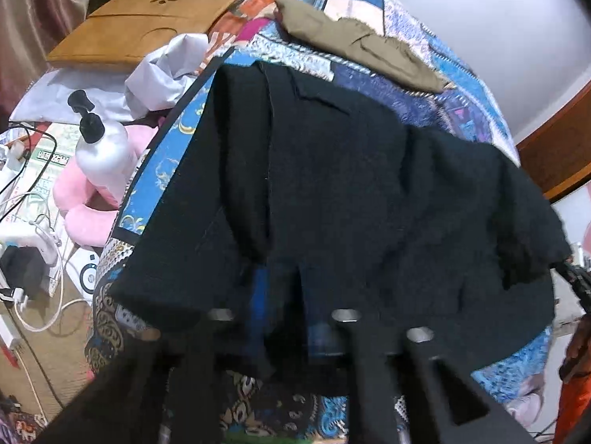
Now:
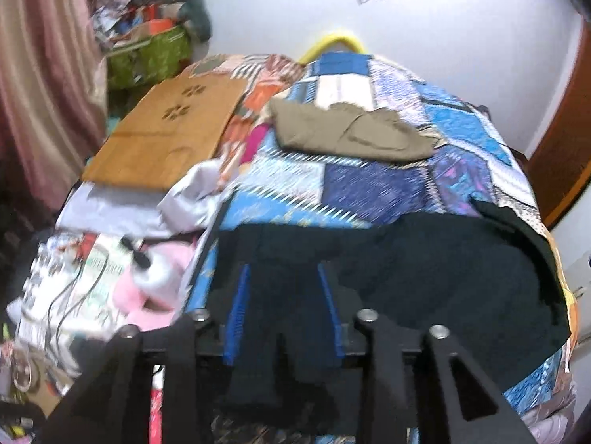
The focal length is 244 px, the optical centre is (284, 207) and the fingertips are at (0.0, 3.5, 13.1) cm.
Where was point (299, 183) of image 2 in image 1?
[305, 64]
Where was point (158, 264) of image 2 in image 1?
[111, 136]
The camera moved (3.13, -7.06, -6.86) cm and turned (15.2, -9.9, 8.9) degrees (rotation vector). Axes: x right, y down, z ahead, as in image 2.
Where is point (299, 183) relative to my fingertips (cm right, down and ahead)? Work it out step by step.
Match in image 1: (305, 64)
Lens distortion: too large to triangulate
Depth by eye: about 35.2 cm
Right of the camera = (x - centre x) * depth / focal length = (299 - 284) * 35.2 / 244 = 2.2 cm
Down from the camera = (y - centre y) * depth / focal length = (183 - 207) * 35.2 / 244 = -3.5 cm
From the fingertips = (right, down, depth) - fingertips = (2.2, -3.5, 35.2) - (0.0, 3.5, 13.1) = (2.2, -7.0, 22.1) cm
Would the fingertips close on that exact spot? no
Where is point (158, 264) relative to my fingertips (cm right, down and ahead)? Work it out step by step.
Match in image 1: (111, 136)
Lens distortion: too large to triangulate
Depth by eye: about 31.2 cm
Right of the camera: about -18.2 cm
Down from the camera: about 8.1 cm
From the fingertips = (right, down, depth) - fingertips = (-18.2, 8.1, 31.2) - (0.0, 3.5, 13.1) = (-18.2, 4.6, 18.1) cm
Would the fingertips close on that exact spot? no
